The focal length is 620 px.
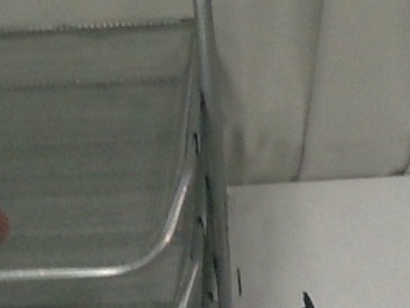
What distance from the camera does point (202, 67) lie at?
0.39 metres

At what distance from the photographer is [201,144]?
15.30 inches

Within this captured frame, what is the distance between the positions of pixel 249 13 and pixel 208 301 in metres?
0.28

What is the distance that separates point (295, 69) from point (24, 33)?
0.822 ft

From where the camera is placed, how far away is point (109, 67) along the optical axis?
1.860 feet

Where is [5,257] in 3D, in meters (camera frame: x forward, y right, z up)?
(0.312, -0.101, -0.053)

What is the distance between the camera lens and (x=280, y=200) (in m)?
0.65

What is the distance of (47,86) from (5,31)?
59 millimetres

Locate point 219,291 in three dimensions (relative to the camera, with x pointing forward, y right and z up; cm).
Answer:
(43.1, 1.0, -9.7)

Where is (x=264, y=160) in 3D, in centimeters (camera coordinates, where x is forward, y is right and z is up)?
(65.0, 6.3, -0.8)

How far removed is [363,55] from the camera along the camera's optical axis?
1.909 feet

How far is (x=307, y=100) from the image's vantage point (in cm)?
61.1

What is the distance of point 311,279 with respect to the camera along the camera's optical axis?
52.7cm

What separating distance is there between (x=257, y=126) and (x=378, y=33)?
14.6 centimetres

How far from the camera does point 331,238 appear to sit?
579 mm

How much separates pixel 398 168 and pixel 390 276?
171mm

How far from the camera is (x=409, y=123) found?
0.63 m
